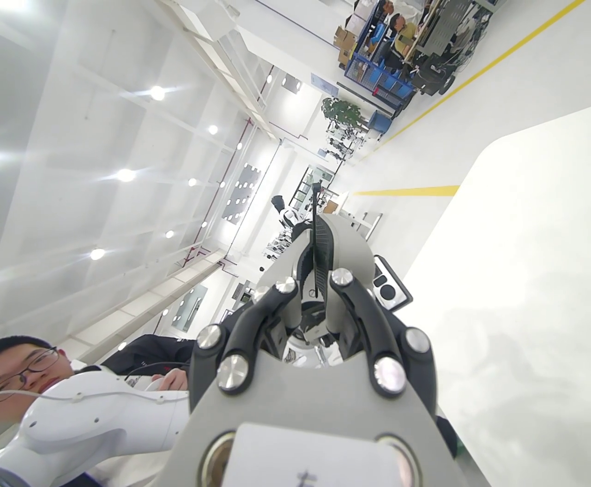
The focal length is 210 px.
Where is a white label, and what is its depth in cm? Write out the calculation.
Position in the image: (268, 455)
Edges: (230, 455), (396, 455)
Apparent size = 396 − 230 = 166 px
Physical size ≈ 3.6 cm
Distance from the camera = focal length × physical size / apparent size = 210 × 3.6 / 166 = 4.6 cm
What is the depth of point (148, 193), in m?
4.390
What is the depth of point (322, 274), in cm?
11.3
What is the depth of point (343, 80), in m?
4.430
